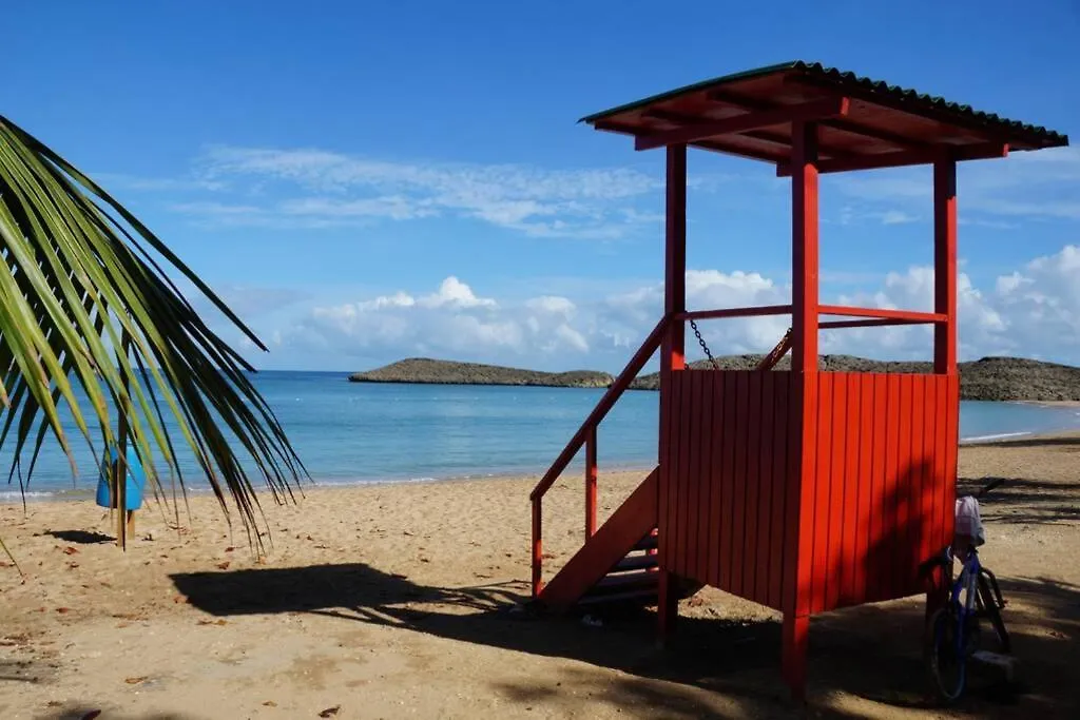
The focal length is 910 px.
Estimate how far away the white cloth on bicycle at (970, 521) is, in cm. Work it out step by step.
Opposite edges: (965, 495), (976, 547)
True size ≈ 33.3 cm
Apparent size = √((976 − 965)² + (547 − 495)²) = 53 px
Distance from the camera = focal length × true size ÷ apparent size = 910 × 33.3 ÷ 53 = 571.8 cm
